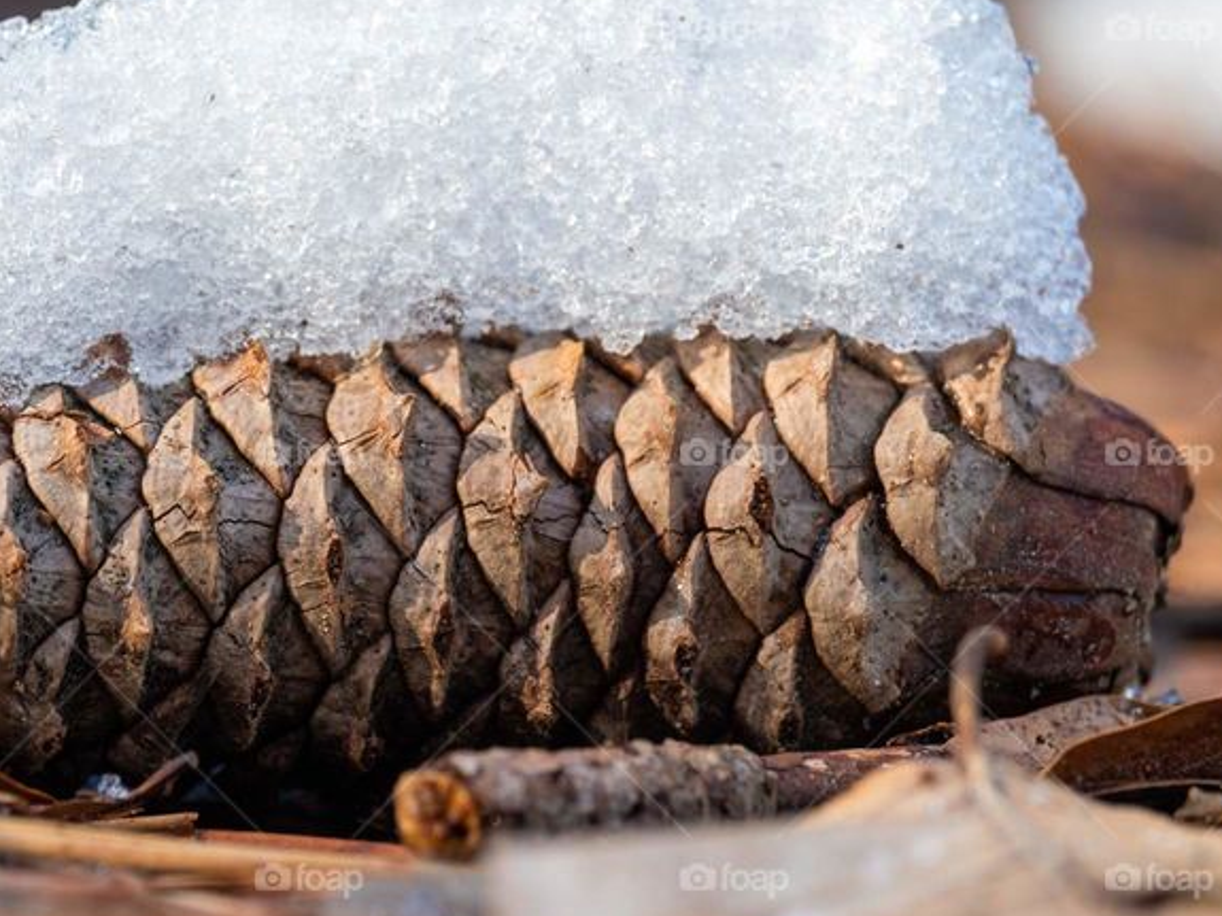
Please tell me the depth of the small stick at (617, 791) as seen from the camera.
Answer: 16.4cm or so.
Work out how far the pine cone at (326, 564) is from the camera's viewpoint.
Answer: About 18.4cm.
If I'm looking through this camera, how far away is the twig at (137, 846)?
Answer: It's roughly 16.2cm from the lens.
